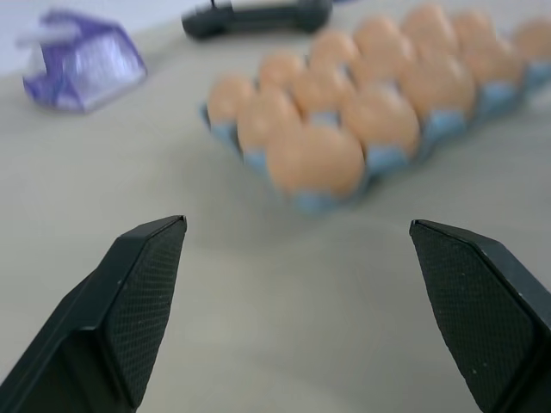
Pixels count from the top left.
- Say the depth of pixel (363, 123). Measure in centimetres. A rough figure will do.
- Approx. 18 cm
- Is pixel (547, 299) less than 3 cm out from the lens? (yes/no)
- No
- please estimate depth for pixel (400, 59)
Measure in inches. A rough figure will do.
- Approx. 9 in
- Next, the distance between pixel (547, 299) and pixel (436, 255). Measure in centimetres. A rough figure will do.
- Approx. 3 cm
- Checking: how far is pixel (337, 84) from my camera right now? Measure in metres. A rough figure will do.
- Approx. 0.21 m
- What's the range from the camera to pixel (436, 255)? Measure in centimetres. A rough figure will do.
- Approx. 9 cm
